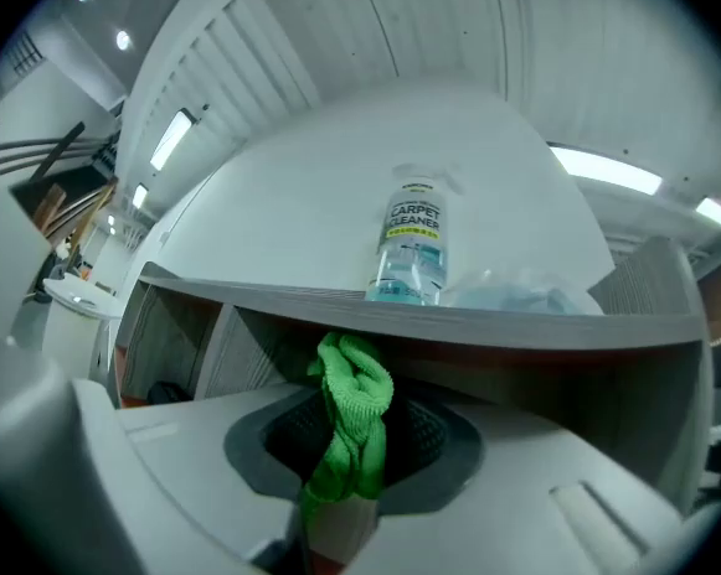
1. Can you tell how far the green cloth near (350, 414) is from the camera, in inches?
2.6 inches
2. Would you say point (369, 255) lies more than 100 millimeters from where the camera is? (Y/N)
Y
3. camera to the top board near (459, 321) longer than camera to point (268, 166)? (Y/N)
N
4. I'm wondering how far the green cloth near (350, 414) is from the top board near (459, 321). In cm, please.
5.3 centimeters
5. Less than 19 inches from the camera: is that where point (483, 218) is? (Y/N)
Y
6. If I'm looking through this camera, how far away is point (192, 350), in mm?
288 millimeters
